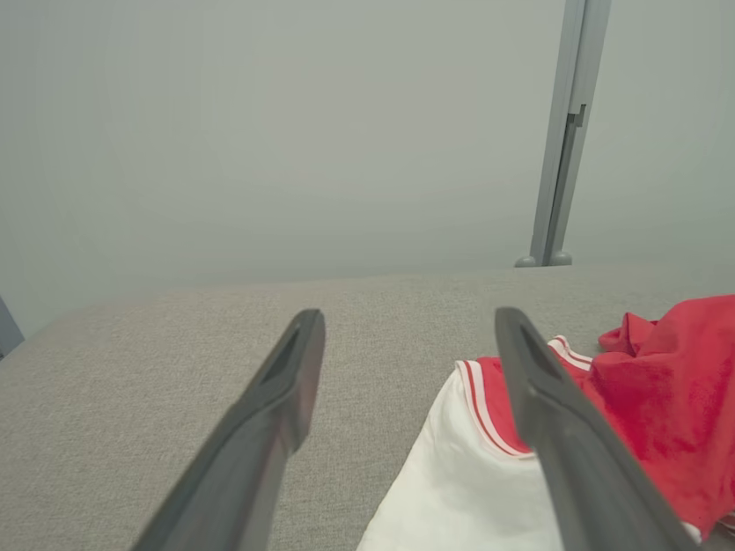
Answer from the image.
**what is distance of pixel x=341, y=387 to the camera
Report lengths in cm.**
31.5 cm.

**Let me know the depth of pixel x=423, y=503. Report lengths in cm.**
22.6 cm.

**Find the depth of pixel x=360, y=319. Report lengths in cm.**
40.1 cm.

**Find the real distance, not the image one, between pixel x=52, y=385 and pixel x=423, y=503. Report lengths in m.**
0.313 m.

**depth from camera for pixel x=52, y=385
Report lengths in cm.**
36.3 cm.

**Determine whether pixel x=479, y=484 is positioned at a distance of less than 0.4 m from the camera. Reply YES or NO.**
YES.

